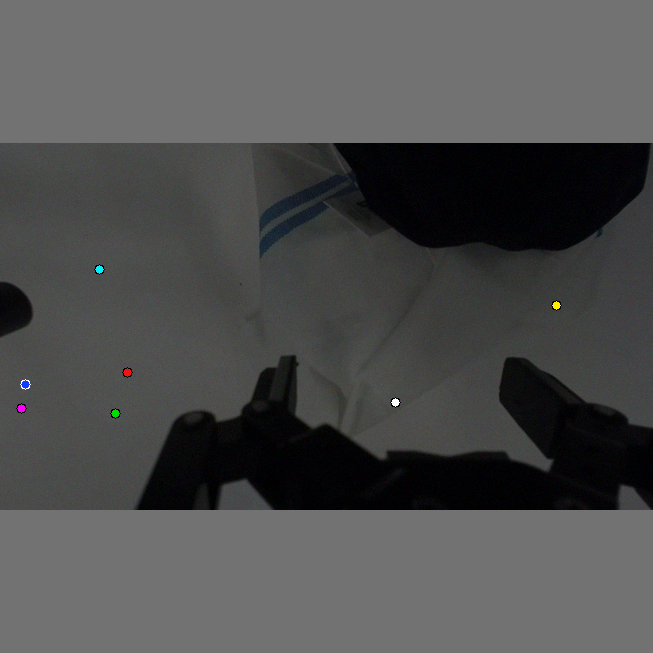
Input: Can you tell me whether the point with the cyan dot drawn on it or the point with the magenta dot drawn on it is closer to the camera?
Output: the point with the cyan dot drawn on it
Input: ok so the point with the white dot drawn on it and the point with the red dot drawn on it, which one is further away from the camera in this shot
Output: the point with the red dot drawn on it
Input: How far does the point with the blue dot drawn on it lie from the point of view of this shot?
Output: 426 millimeters
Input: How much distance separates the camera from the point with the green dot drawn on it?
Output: 426 millimeters
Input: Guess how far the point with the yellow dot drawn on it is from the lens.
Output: 326 millimeters
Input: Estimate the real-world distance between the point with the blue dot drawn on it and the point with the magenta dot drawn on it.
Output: 36 millimeters
